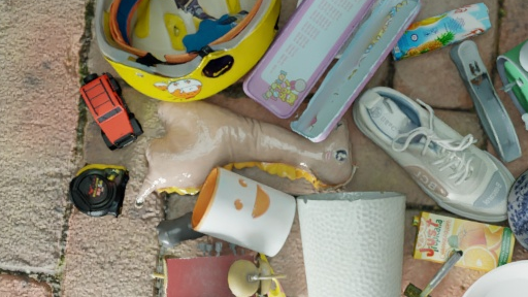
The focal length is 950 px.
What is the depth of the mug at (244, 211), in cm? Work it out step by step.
Edge pixels: (198, 196), (290, 230)
Actual size: about 12.0 cm
Size in the image = sqrt((290 - 198)^2 + (230 - 196)^2) = 98 px
Distance from the camera = focal length * actual size / size in the image = 950 * 12.0 / 98 = 116.3 cm
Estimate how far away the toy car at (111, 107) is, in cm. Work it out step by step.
Edge pixels: (90, 74), (127, 144)
Actual size: about 10.3 cm
Size in the image = sqrt((127 - 90)^2 + (144 - 74)^2) = 79 px
Distance from the camera = focal length * actual size / size in the image = 950 * 10.3 / 79 = 123.9 cm
